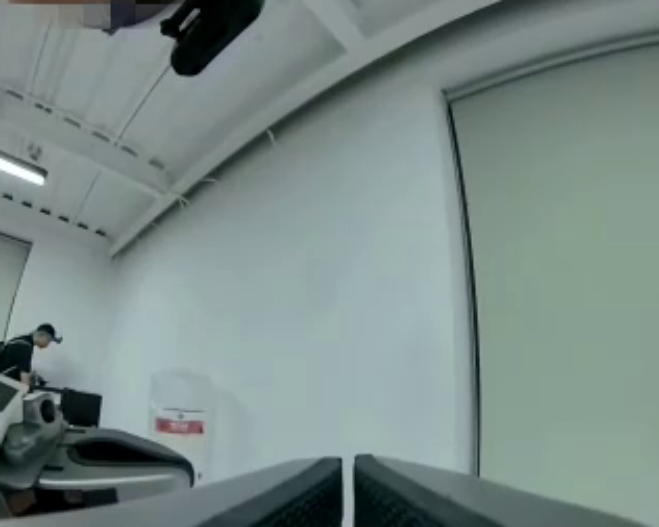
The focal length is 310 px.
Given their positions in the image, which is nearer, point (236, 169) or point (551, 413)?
point (551, 413)

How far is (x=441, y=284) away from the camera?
0.866m

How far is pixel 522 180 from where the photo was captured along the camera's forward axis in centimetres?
96.1

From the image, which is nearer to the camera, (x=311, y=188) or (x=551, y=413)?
(x=551, y=413)

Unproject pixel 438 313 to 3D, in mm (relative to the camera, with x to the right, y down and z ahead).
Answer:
(305, 136, 837)

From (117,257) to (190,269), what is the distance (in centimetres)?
243.1

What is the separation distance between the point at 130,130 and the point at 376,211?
1915 millimetres

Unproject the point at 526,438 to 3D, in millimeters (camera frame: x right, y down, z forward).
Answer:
(532, 459, 676)

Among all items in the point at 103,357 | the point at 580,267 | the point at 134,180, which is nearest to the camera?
the point at 580,267

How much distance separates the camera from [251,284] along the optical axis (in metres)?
1.452

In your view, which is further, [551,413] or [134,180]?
[134,180]

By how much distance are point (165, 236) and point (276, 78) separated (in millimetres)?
1637

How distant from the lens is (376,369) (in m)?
0.888

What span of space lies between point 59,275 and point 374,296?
12.922 ft

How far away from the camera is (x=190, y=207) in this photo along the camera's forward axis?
7.801 ft

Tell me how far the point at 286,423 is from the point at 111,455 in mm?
934

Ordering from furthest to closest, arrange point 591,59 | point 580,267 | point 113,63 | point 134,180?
point 134,180 > point 113,63 > point 591,59 > point 580,267

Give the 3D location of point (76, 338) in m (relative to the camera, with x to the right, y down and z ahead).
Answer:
(-2.919, 0.773, 3.012)

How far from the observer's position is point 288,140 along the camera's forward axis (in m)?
1.725

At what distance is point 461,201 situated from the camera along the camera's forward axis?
1067mm

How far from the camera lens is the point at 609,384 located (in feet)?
1.960

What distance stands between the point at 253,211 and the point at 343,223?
0.676 meters

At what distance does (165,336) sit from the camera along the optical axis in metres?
1.905
